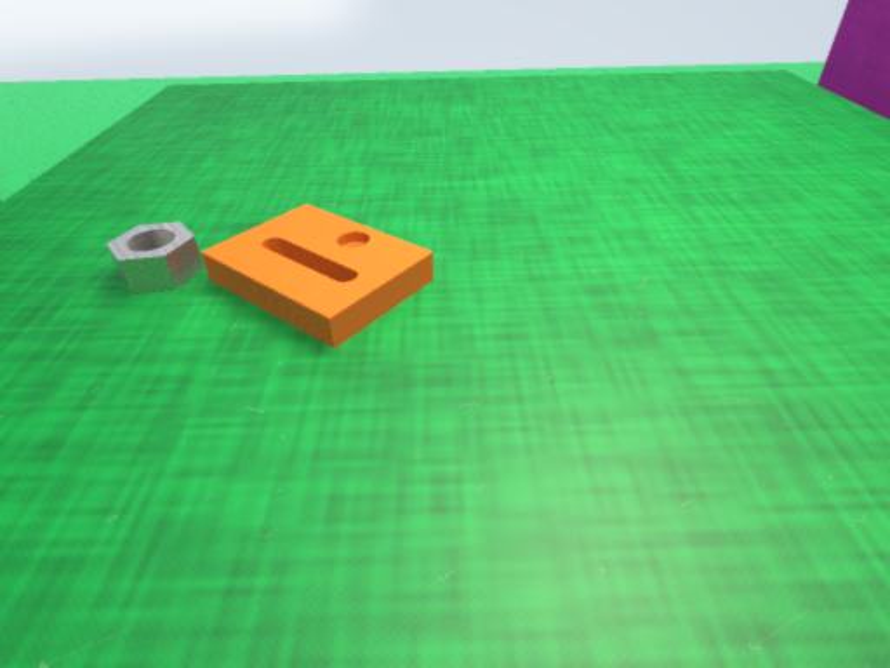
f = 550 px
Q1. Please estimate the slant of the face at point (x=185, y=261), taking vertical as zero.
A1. approx. 0°

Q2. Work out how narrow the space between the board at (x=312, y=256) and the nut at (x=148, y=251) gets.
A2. approx. 0.01 meters

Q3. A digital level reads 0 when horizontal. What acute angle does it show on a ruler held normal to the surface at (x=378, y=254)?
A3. approx. 90°

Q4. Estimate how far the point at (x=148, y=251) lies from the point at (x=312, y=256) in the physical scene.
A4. approx. 0.08 meters

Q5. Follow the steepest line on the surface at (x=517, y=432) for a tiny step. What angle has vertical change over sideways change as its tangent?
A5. approx. 0°

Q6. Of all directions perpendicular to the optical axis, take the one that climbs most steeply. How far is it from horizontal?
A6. approx. 52°

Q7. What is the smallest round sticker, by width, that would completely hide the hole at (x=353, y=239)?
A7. approx. 0.02 meters

